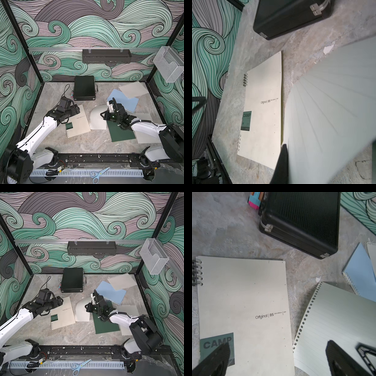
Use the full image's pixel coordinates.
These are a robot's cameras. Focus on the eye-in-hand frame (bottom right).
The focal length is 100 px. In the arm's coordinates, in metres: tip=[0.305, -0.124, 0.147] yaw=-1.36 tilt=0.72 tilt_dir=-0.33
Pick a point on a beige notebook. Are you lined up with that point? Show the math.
Beige notebook: pixel (243, 303)
Where the gripper would land, going straight down: (251, 318)
Offset right in the picture ≈ -0.016 m
Offset up in the picture ≈ 0.030 m
Picture right, in the arm's axes = (cos(yaw), sin(yaw)) = (cos(-1.36), sin(-1.36)) = (0.209, -0.978)
Picture up, in the arm's axes = (-sin(yaw), cos(yaw)) = (0.978, 0.209)
Move = offset right × picture right + offset up × picture up = -0.016 × (0.209, -0.978) + 0.030 × (0.978, 0.209) = (0.026, 0.022) m
Target = tip + move = (0.305, -0.124) + (0.026, 0.022) = (0.331, -0.102) m
Length of the move = √(0.026² + 0.022²) = 0.034 m
Lined up (within 0.02 m)? 0.034 ≥ 0.02, so no
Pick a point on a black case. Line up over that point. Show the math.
Black case: pixel (299, 220)
Where the gripper would land, going straight down: (251, 318)
Offset right in the picture ≈ 0.090 m
Offset up in the picture ≈ 0.201 m
Picture right, in the arm's axes = (cos(yaw), sin(yaw)) = (cos(-1.36), sin(-1.36)) = (0.209, -0.978)
Picture up, in the arm's axes = (-sin(yaw), cos(yaw)) = (0.978, 0.209)
Move = offset right × picture right + offset up × picture up = 0.090 × (0.209, -0.978) + 0.201 × (0.978, 0.209) = (0.215, -0.046) m
Target = tip + move = (0.305, -0.124) + (0.215, -0.046) = (0.520, -0.170) m
Length of the move = √(0.215² + (-0.046)²) = 0.220 m
Lined up before moving (within 0.02 m)? 0.220 ≥ 0.02, so no
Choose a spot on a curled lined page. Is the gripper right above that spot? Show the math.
Curled lined page: pixel (339, 322)
Where the gripper would land, going straight down: (251, 318)
Offset right in the picture ≈ 0.189 m
Offset up in the picture ≈ -0.013 m
Picture right, in the arm's axes = (cos(yaw), sin(yaw)) = (cos(-1.36), sin(-1.36)) = (0.209, -0.978)
Picture up, in the arm's axes = (-sin(yaw), cos(yaw)) = (0.978, 0.209)
Move = offset right × picture right + offset up × picture up = 0.189 × (0.209, -0.978) + (-0.013) × (0.978, 0.209) = (0.027, -0.188) m
Target = tip + move = (0.305, -0.124) + (0.027, -0.188) = (0.332, -0.312) m
Length of the move = √(0.027² + (-0.188)²) = 0.190 m
Lined up (within 0.02 m)? 0.190 ≥ 0.02, so no
